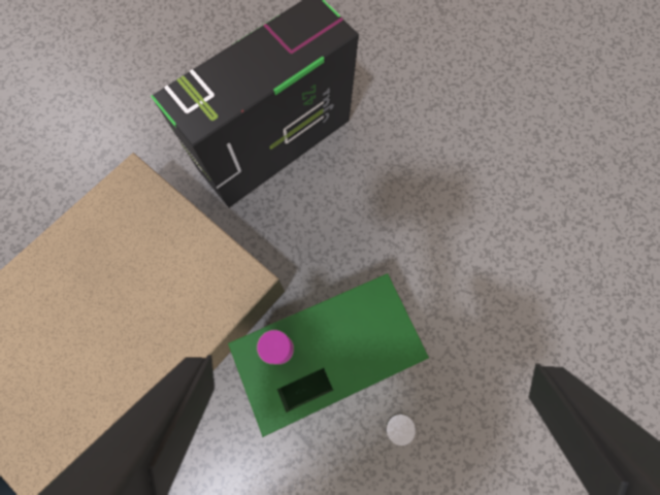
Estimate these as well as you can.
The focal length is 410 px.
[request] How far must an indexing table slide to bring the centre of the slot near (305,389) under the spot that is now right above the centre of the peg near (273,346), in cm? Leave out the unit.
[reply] 2
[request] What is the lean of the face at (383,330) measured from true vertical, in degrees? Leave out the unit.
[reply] 90
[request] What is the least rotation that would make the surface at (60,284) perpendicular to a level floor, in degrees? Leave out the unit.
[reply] 90
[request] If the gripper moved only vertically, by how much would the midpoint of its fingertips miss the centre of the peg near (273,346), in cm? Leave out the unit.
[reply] 4
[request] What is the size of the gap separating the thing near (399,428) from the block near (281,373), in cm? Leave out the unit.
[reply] 3
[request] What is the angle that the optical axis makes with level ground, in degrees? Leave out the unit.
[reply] 74
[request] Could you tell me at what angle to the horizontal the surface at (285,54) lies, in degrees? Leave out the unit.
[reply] 0
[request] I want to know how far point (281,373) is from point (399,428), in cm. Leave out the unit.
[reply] 10
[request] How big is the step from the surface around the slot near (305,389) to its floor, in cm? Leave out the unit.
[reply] 2
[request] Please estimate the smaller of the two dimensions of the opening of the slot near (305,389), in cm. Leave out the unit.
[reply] 1
